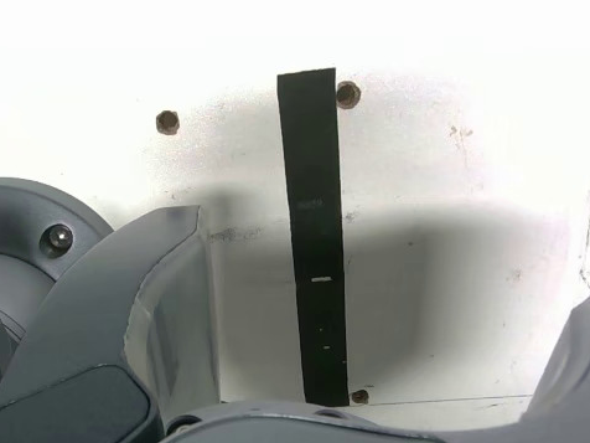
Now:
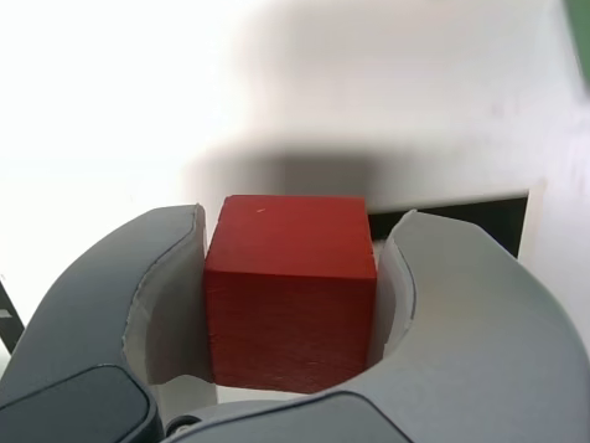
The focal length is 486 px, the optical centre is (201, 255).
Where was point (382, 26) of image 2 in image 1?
out of view
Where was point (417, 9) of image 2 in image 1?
out of view
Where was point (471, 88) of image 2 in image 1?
out of view
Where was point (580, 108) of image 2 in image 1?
out of view
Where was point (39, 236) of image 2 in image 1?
[437, 149]
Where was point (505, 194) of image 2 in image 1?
out of view
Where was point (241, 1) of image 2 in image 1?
out of view
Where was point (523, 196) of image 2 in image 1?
out of view
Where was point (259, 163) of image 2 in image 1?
out of view
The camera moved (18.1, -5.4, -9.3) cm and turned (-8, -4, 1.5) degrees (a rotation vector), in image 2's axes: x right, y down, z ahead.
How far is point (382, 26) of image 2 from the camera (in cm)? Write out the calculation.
Match in image 1: out of view, so can't triangulate
Depth ≈ 18.2 cm
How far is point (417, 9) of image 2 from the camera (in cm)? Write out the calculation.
Match in image 1: out of view, so can't triangulate
Depth ≈ 17.7 cm
